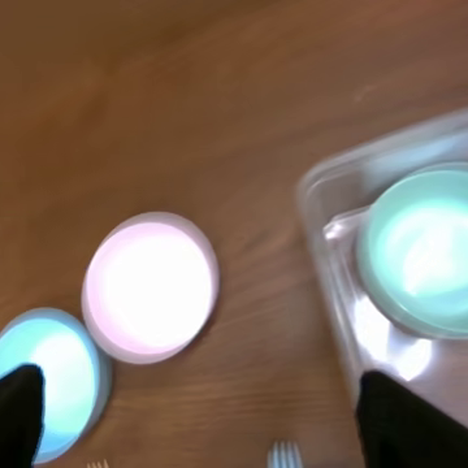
[request] which way from the bowl located at [460, 233] are the jaws in the image, right or left?
[reply] Left
[request] Would the gripper fingertips overshoot the bowl located at [460, 233] given a forward move of 8 centimeters? Yes or no?
[reply] No
